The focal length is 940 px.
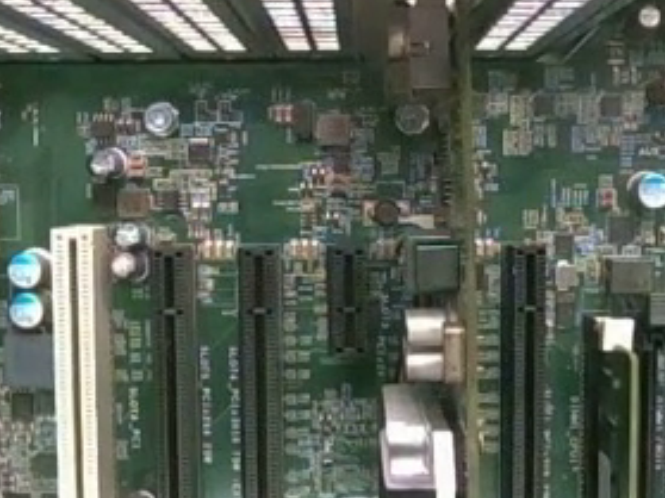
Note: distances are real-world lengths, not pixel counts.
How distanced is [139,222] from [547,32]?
10.4cm

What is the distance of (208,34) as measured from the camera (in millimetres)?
185

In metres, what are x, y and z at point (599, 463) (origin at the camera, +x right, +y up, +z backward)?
(0.063, -0.051, -0.220)

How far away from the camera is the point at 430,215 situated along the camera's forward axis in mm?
222

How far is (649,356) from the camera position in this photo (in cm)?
21.8

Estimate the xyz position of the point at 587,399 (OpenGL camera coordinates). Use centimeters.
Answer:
(6.1, -3.6, -22.1)

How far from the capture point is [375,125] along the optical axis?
22.1 centimetres

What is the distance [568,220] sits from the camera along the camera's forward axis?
8.68 inches

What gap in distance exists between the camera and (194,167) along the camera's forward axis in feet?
0.733

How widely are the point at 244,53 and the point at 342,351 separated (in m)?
0.072

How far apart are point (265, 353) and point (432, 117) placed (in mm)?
68

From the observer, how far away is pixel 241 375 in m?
0.225

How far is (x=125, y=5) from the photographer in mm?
153

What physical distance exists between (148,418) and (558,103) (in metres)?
0.123

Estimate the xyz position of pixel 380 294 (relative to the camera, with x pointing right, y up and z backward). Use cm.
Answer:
(1.2, -1.1, -22.3)

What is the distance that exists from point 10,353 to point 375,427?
8.8cm

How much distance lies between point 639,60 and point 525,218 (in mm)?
46

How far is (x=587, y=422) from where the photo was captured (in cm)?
22.1
